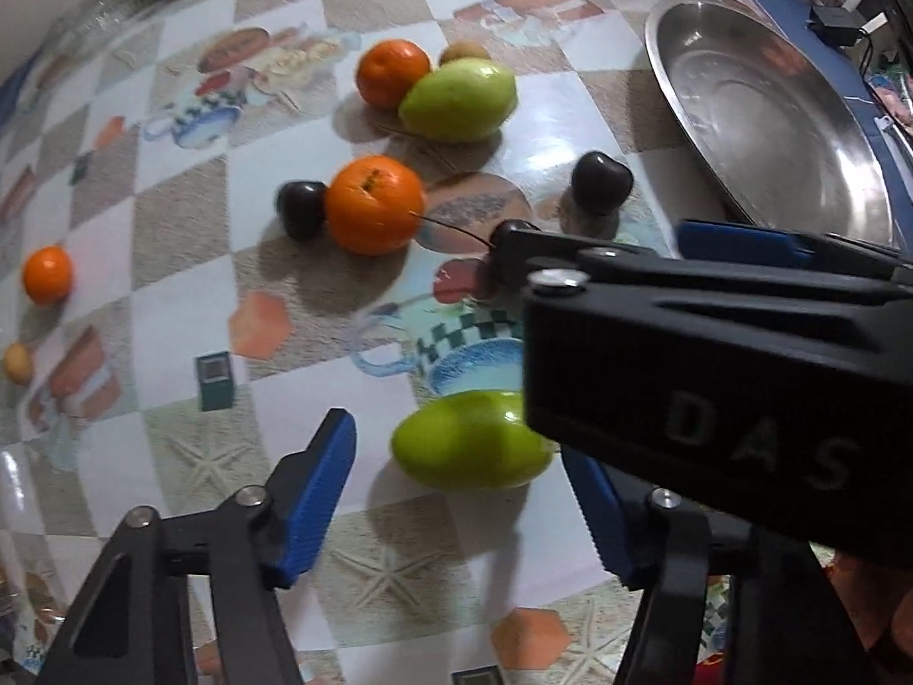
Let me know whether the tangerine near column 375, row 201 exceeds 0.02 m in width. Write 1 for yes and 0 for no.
1
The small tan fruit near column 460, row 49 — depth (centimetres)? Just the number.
17.8
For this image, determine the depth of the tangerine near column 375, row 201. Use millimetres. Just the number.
144
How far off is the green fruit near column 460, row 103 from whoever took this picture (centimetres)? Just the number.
15.8
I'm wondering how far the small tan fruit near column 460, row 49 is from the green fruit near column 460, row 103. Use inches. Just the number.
1.9
